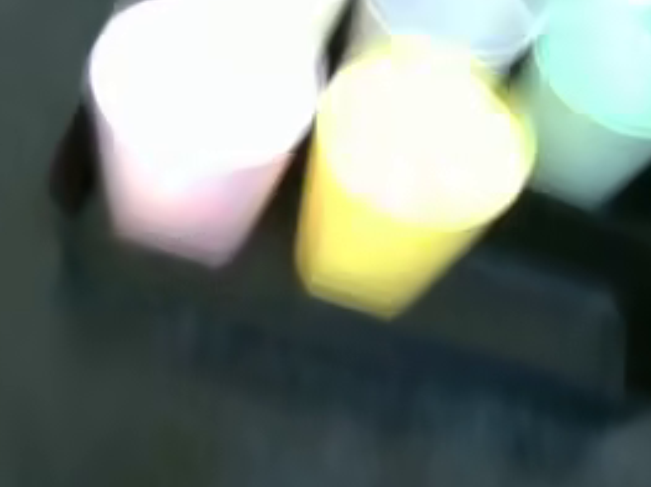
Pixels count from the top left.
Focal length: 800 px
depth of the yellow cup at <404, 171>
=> 29.5 centimetres.
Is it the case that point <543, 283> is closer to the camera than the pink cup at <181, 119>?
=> No.
